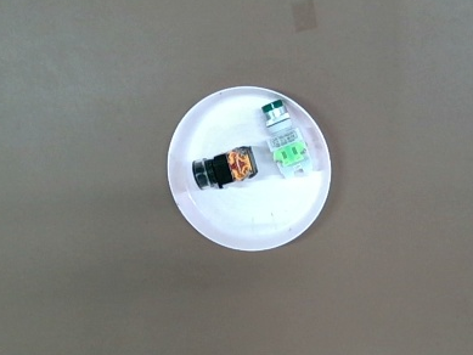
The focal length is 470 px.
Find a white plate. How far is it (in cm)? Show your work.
Location: (259, 213)
Edge pixels: (249, 86), (249, 249)
Size in pixels = 249 - 86 = 163 px
True size ≈ 18.4 cm
Depth = focal length · true size / size in pixels = 470 · 18.4 / 163 = 53.1 cm
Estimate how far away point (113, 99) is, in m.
0.540
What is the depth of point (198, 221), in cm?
55.3
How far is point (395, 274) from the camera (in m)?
0.547
